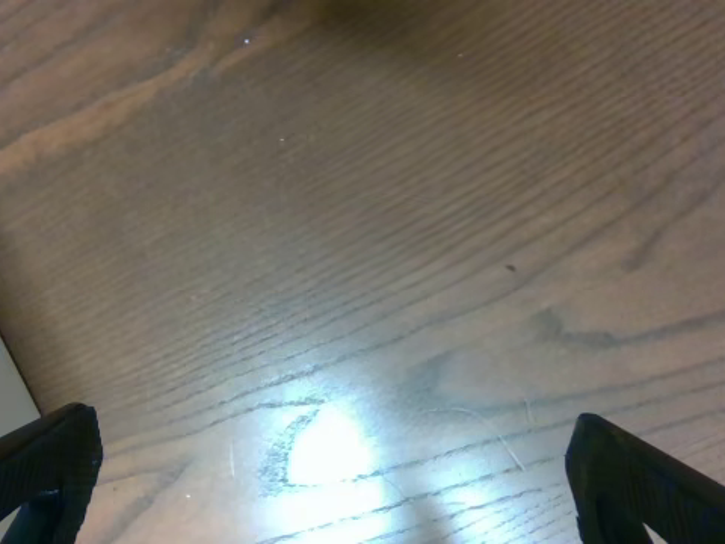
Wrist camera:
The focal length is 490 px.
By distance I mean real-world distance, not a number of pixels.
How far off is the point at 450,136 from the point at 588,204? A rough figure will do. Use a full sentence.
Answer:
Between the point at 588,204 and the point at 450,136, the distance is 8 cm.
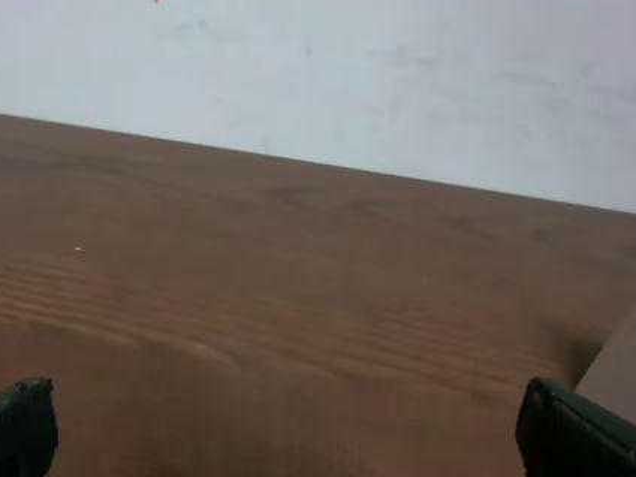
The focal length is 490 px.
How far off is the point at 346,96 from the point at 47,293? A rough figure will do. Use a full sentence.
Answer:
Between the point at 47,293 and the point at 346,96, the distance is 38 cm.
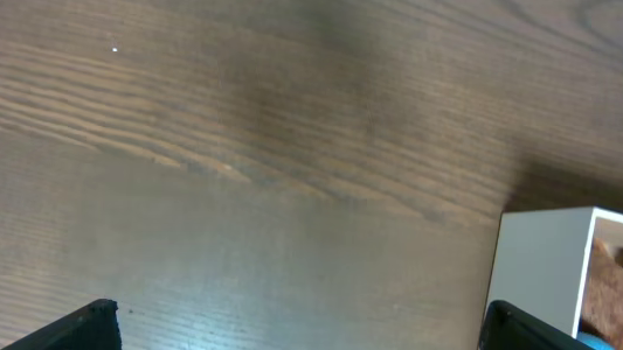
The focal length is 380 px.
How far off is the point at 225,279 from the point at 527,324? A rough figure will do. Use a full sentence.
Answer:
Between the point at 527,324 and the point at 225,279, the distance is 27 cm.
